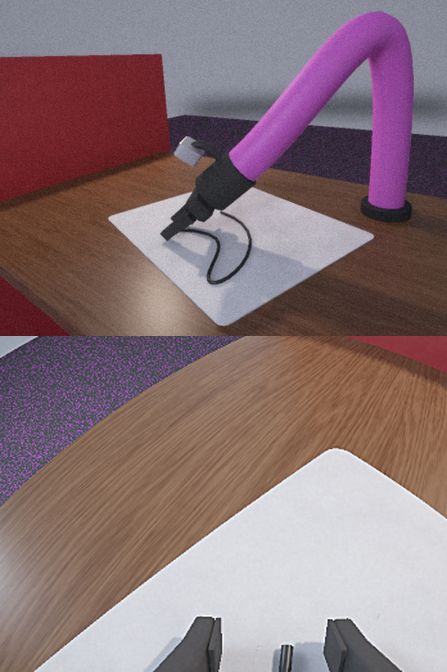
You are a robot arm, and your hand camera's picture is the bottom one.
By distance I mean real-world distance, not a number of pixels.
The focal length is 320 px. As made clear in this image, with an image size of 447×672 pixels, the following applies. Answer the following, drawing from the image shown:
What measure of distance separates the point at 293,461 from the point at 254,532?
0.234 ft

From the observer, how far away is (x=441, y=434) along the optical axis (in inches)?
9.85

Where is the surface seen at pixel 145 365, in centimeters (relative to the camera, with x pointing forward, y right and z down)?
(211.4, -57.1, -101.1)

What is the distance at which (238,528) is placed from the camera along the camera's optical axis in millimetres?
181

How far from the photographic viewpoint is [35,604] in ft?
0.514

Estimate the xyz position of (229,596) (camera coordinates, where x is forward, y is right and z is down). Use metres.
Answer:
(0.153, 0.003, 0.046)

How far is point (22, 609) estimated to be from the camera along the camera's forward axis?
0.154 meters

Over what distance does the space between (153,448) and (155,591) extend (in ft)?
0.402

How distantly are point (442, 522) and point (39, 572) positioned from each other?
0.264 meters

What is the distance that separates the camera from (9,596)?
0.160m

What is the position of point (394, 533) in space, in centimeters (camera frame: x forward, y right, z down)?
(17.3, 10.3, 1.6)

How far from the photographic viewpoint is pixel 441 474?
212 millimetres

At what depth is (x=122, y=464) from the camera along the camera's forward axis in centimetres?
23.1

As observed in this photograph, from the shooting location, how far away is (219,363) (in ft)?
1.135

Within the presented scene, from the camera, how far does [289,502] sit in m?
0.193

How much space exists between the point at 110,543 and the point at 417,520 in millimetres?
196
